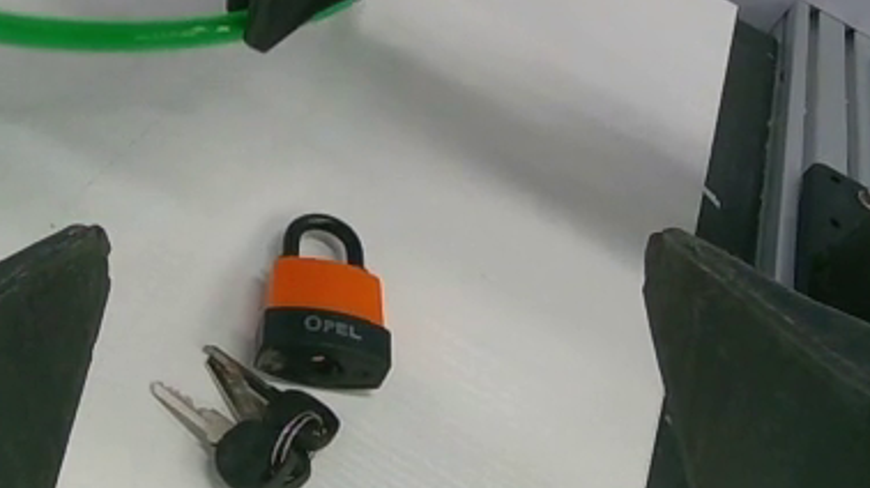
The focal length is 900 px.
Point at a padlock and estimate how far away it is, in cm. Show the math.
Pixel: (325, 339)
Edges: (268, 293), (382, 310)
Apparent size = sqrt((382 - 268)^2 + (310 - 293)^2) = 115 px
Physical size: about 4.1 cm
Depth = focal length * physical size / apparent size = 900 * 4.1 / 115 = 32.1 cm
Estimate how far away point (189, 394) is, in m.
0.29
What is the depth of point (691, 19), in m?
0.60
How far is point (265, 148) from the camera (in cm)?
38.5
